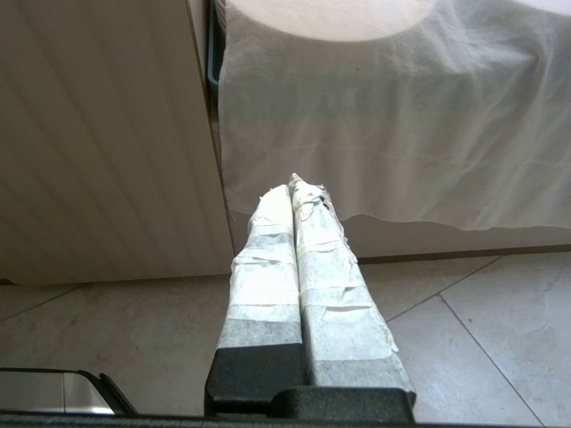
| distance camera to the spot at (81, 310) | 71.7 centimeters |
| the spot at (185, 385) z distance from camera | 65.3 centimeters |
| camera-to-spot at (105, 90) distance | 33.7 centimeters |
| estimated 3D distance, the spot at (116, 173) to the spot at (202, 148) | 11.1 centimeters |
